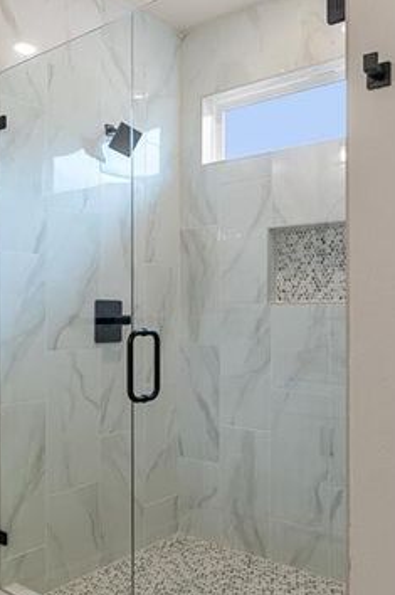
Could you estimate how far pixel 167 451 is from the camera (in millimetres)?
2731

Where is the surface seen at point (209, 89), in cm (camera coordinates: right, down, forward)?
(5, -97, 281)

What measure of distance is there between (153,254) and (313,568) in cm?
147

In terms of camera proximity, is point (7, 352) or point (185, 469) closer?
point (7, 352)

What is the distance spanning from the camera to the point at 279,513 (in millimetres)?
2578

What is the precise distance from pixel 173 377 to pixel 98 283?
23.2 inches

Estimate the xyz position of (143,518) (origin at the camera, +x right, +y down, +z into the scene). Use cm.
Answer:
(-23, 95, 257)

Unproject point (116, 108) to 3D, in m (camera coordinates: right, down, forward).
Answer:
(-0.34, -0.80, 2.53)

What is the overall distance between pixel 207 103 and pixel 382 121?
5.54ft

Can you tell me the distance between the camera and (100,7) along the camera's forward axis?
2.72 metres

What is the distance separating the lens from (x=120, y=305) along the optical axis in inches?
99.2

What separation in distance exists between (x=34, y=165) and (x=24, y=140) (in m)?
0.10

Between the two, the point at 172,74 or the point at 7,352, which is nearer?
the point at 7,352

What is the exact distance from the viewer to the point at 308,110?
2.47 m

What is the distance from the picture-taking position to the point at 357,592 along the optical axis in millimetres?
1283

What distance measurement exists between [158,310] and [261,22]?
1379mm

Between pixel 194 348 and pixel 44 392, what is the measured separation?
724mm

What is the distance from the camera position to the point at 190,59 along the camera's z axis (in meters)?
2.84

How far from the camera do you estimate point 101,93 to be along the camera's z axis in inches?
99.0

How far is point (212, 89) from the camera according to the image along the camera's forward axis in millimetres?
2800
